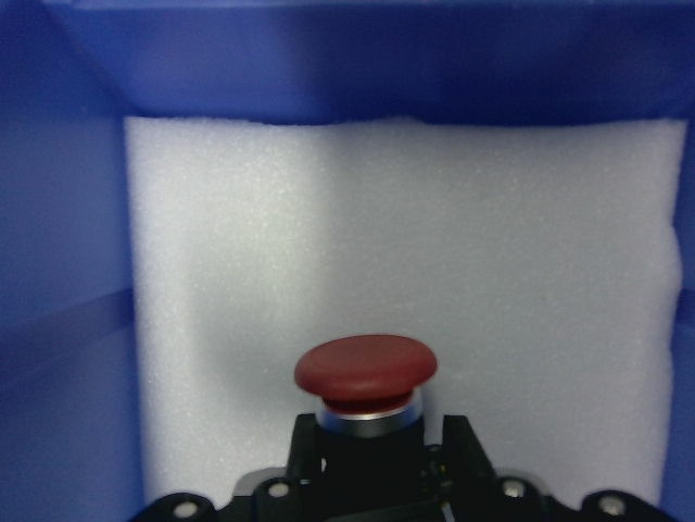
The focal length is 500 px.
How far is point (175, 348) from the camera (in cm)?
16.3
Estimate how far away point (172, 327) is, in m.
0.16
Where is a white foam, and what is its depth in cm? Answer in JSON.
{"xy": [515, 249], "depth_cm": 15.9}
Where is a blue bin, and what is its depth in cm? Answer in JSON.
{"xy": [85, 62], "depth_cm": 13.1}
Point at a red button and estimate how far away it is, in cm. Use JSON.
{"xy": [363, 374], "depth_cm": 13.1}
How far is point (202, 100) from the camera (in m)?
0.15
